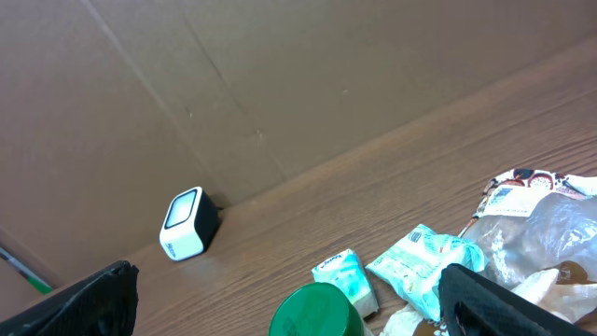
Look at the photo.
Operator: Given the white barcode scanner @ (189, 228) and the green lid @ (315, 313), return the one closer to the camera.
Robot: the green lid
